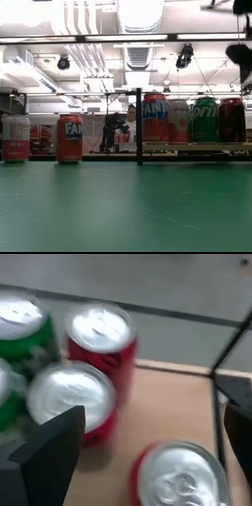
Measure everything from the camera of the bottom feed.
Query: distance from fingertips to the red can at column 182, row 474 in metres? Round it.
Result: Approximately 0.05 metres.
